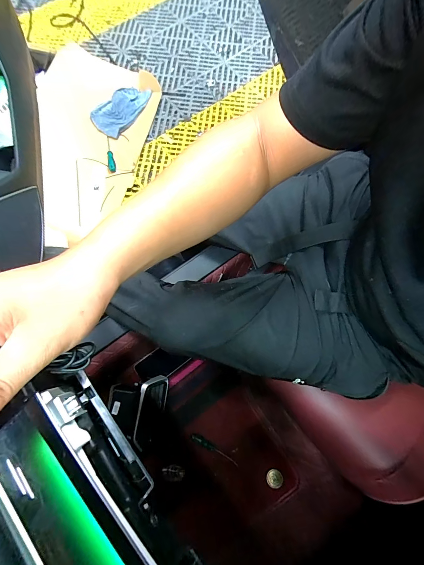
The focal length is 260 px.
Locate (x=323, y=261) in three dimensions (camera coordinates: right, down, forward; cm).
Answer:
(18.9, -3.5, 43.4)

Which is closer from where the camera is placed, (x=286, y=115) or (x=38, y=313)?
(x=38, y=313)

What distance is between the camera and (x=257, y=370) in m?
0.41

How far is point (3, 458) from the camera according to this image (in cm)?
14.5

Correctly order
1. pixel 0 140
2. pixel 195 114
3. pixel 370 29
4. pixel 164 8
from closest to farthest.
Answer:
1. pixel 370 29
2. pixel 0 140
3. pixel 195 114
4. pixel 164 8

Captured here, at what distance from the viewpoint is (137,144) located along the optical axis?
1.35 m

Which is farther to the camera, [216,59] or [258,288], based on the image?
[216,59]

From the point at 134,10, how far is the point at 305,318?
214.4 centimetres

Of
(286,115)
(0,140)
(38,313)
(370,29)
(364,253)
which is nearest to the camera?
(38,313)

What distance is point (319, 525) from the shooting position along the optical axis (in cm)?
57.6

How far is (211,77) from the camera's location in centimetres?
137.7

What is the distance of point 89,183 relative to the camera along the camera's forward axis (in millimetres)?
1163

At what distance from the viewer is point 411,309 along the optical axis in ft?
0.89

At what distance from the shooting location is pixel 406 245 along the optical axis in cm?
24.9

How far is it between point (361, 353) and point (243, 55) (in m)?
1.72

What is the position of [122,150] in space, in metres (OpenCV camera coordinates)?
(-0.464, -0.681, 1.320)

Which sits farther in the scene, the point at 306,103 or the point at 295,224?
the point at 295,224

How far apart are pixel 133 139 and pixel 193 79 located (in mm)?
464

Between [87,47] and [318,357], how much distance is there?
1.99m

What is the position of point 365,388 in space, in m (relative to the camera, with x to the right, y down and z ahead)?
(0.244, 0.168, 0.406)

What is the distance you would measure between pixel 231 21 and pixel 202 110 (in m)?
0.66

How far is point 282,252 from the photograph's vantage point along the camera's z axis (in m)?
0.47

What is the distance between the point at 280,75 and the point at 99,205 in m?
1.21
